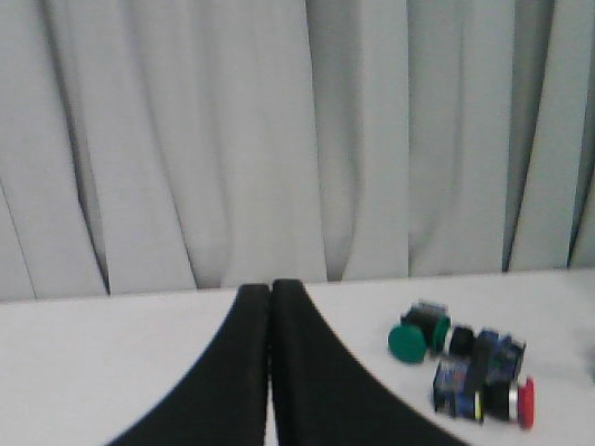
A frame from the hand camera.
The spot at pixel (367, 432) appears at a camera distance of 70mm.
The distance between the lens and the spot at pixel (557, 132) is 639mm.
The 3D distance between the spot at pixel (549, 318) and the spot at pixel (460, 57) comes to 303mm.
